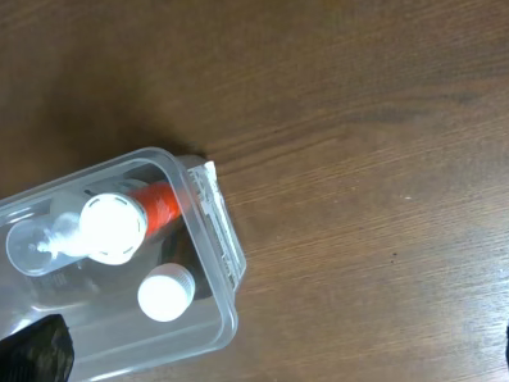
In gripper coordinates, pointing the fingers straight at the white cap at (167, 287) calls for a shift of 62 mm to the left and 83 mm down.
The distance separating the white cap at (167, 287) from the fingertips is 161 mm.
